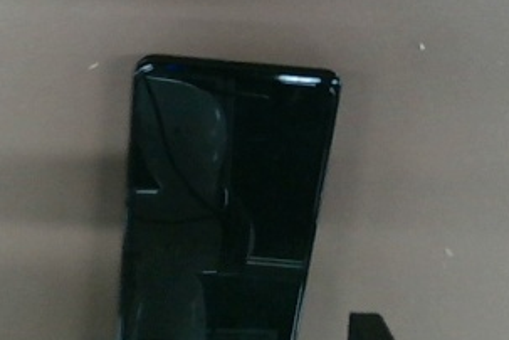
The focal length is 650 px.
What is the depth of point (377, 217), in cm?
25.0
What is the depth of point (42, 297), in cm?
26.0
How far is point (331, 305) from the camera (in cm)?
26.4
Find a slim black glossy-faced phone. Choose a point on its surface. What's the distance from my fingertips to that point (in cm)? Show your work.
Where the fingertips would meet: pixel (163, 327), depth ≈ 16.4 cm
Slim black glossy-faced phone: pixel (229, 137), depth ≈ 22.6 cm
Forward = object depth − fingertip depth = 22.6 − 16.4 = 6.2 cm
Right of the fingertips ≈ 1.9 cm
Down from the fingertips ≈ -4.3 cm
Total distance = √(forward² + right² + down²) = √(6.2² + 1.9² + (-4.3)²) = 7.8 cm
